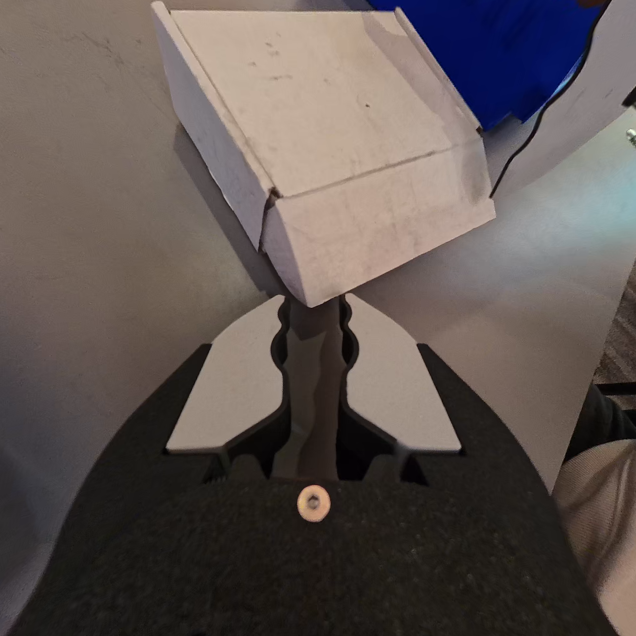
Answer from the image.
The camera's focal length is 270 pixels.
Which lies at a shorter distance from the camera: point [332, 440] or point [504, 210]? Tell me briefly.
I'd say point [332, 440].
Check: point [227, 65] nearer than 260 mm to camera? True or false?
True
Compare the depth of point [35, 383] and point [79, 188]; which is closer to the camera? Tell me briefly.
That's point [35, 383].
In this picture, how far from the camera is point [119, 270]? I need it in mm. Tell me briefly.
About 136 mm from the camera.
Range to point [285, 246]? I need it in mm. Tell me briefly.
124 mm from the camera.
